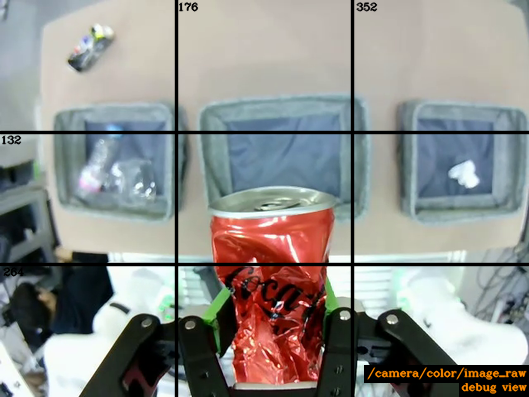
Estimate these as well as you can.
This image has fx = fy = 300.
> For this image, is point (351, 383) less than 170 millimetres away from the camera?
yes
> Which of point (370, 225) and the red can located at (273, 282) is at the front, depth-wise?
The closer one is the red can located at (273, 282).
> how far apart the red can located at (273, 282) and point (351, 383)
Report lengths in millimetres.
Looks like 62 millimetres.
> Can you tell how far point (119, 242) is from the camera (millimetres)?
It's 657 millimetres away.
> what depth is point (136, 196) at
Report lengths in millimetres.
Roughly 613 millimetres.
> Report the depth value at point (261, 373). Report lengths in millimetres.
I'd estimate 128 millimetres.
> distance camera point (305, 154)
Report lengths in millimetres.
Looks like 563 millimetres.
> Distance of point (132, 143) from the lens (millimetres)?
About 586 millimetres from the camera.
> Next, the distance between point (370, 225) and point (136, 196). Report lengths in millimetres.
roughly 498 millimetres
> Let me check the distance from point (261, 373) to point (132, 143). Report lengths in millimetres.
I get 574 millimetres.
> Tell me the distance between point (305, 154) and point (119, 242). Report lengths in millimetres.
Estimated: 466 millimetres.
